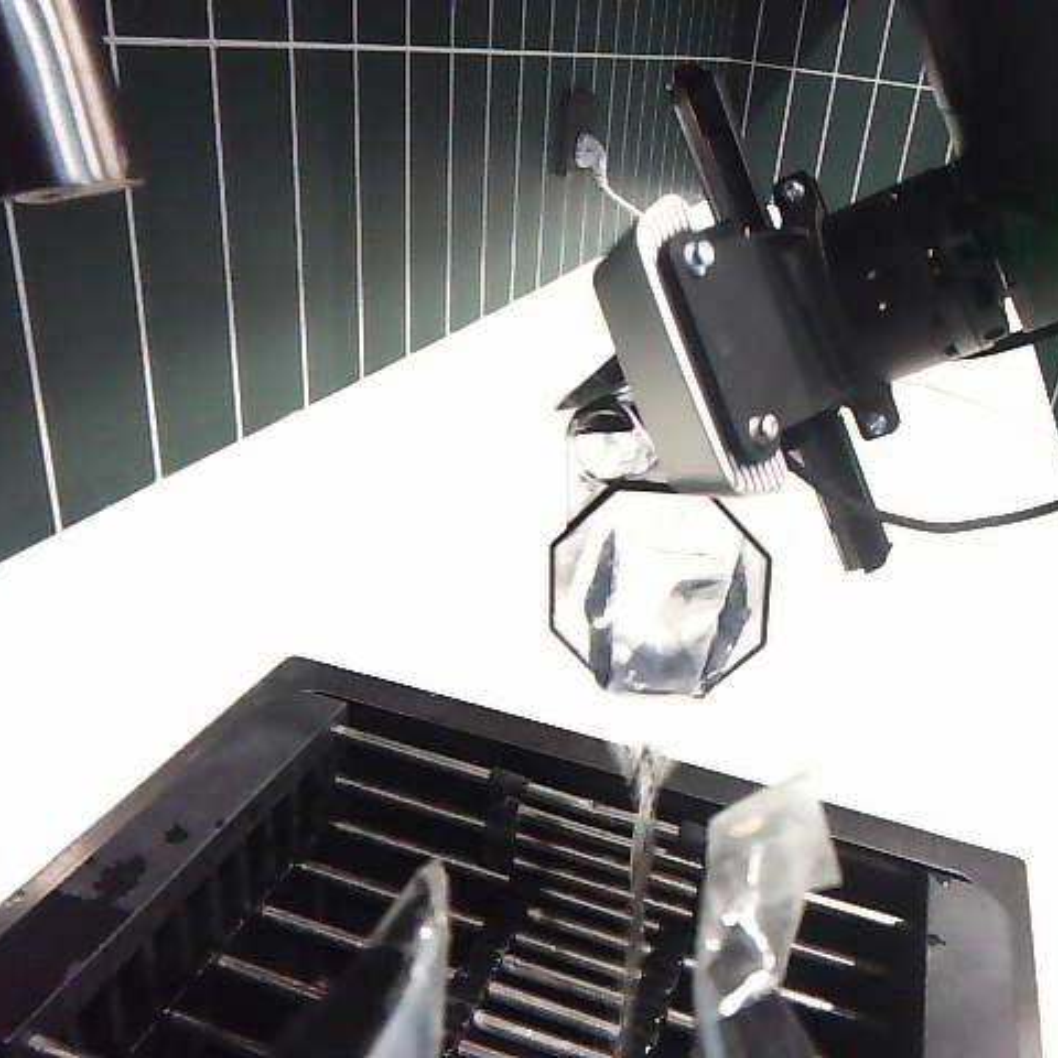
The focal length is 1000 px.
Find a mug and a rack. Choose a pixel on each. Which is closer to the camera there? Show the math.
Mug: at (662, 591), depth ≈ 34.1 cm
Rack: at (494, 904), depth ≈ 49.9 cm
Depths: 34.1 < 49.9
Closer to the camera: mug
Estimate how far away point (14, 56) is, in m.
0.161
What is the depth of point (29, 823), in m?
0.427
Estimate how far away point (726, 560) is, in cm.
34.1
